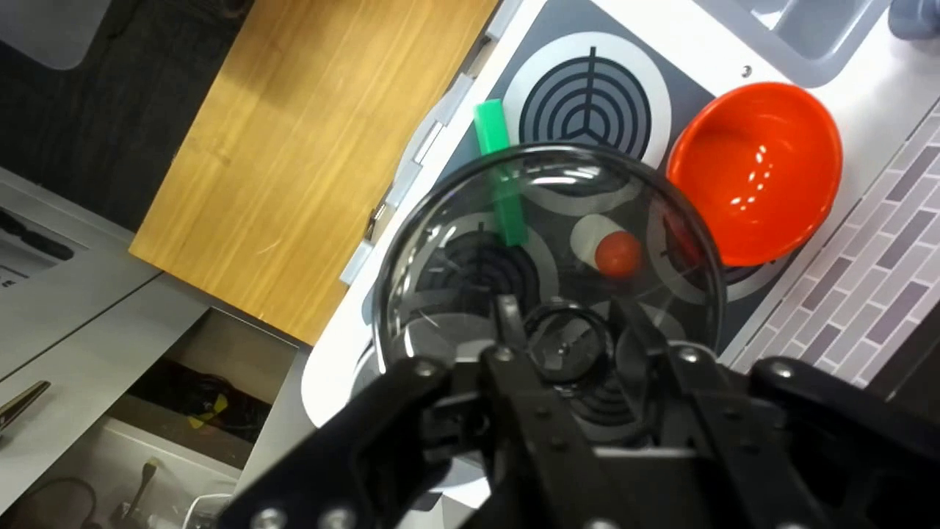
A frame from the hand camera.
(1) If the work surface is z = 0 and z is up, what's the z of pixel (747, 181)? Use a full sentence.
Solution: Relative to the work surface, the height of pixel (747, 181) is 3.1 cm.
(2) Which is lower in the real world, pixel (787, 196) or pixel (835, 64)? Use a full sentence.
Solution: Of pixel (787, 196) and pixel (835, 64), pixel (835, 64) is lower.
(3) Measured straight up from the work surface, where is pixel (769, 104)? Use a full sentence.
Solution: Relative to the work surface, the height of pixel (769, 104) is 4.6 cm.
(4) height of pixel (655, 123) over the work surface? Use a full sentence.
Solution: Pixel (655, 123) is 0.0 cm above the work surface.
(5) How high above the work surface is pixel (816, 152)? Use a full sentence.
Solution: Relative to the work surface, the height of pixel (816, 152) is 5.4 cm.
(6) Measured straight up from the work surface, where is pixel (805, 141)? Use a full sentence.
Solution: Relative to the work surface, the height of pixel (805, 141) is 5.0 cm.
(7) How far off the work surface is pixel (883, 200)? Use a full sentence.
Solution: Measured up from the work surface, pixel (883, 200) is at 1.6 cm.
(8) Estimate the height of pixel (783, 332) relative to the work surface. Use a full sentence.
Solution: Pixel (783, 332) is 1.7 cm above the work surface.
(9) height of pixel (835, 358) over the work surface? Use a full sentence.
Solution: Pixel (835, 358) is 6.1 cm above the work surface.
